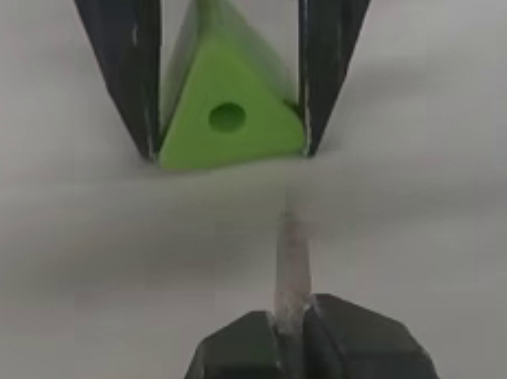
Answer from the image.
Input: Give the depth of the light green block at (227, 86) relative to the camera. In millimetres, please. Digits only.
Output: 178
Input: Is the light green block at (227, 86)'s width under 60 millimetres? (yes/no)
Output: Yes.
